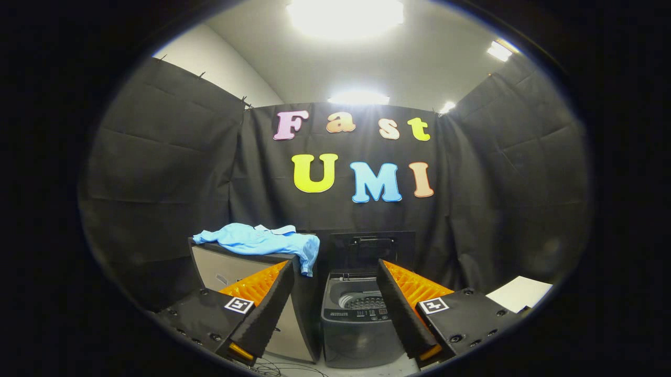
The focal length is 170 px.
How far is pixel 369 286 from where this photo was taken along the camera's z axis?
27.97 inches

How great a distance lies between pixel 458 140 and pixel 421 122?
38.2 centimetres

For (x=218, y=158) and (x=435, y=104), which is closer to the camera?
(x=218, y=158)

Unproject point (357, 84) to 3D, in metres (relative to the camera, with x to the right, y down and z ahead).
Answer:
(0.237, -1.640, 1.756)

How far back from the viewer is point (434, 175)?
1.164m

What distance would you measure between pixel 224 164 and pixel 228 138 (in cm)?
23.9

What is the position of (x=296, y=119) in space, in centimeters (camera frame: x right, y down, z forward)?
(-35.1, -71.5, 124.9)

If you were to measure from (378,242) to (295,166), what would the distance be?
0.832m

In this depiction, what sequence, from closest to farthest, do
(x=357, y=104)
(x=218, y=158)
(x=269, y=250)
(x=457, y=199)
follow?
(x=269, y=250), (x=218, y=158), (x=457, y=199), (x=357, y=104)

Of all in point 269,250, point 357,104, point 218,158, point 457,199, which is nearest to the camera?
point 269,250

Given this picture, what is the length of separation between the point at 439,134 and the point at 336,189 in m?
1.050

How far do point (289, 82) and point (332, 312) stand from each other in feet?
8.214

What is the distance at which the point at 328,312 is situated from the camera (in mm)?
464

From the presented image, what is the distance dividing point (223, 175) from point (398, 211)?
4.016ft

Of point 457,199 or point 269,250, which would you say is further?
point 457,199

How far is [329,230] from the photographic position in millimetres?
1088

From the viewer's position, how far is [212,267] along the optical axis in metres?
0.363

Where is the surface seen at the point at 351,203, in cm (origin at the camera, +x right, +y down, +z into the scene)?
(8.0, 6.2, 112.3)

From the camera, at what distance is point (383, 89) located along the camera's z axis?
1808 millimetres

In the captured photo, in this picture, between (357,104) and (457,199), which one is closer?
(457,199)

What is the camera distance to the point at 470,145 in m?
0.982

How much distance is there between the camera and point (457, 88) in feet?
4.748

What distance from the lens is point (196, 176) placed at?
75.3 centimetres
